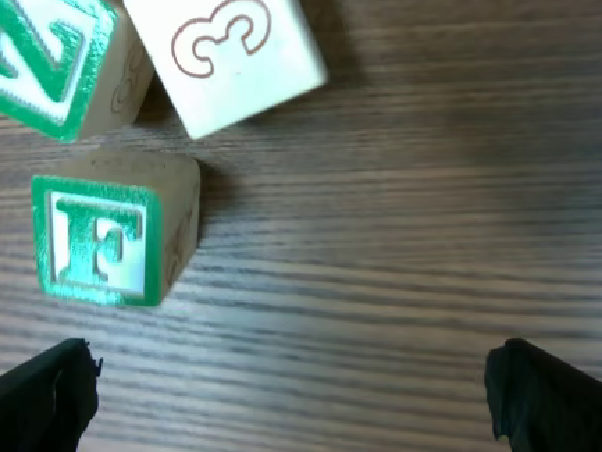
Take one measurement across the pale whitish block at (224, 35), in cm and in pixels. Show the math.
Actual size ~ 3.0 cm
Opposite edges: (155, 66), (297, 3)
Apparent size = sqrt((297 - 155)**2 + (66 - 3)**2) = 155 px
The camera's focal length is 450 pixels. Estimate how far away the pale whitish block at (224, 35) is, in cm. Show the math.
Distance from the camera = focal length * actual size / apparent size = 450 * 3.0 / 155 = 8.7 cm
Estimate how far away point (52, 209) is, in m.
0.098
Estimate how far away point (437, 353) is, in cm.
13.8
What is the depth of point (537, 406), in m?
0.081
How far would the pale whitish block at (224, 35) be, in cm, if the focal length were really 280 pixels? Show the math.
Distance from the camera = focal length * actual size / apparent size = 280 * 3.0 / 155 = 5.4 cm
